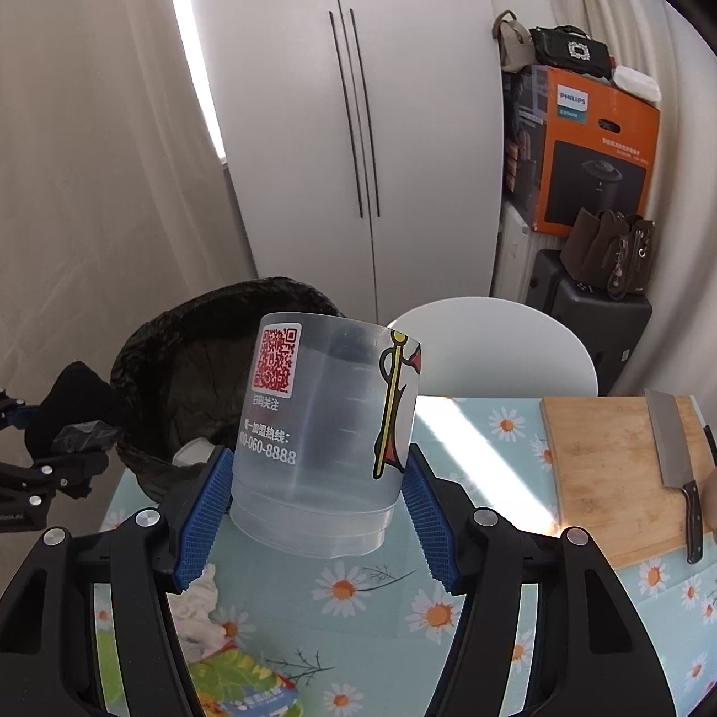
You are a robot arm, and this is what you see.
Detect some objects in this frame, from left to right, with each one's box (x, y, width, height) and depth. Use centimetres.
- crumpled white tissue: [168, 564, 59, 100], 26.5 cm
- white wardrobe: [194, 0, 308, 324], 94.1 cm
- white chair: [389, 297, 209, 101], 47.4 cm

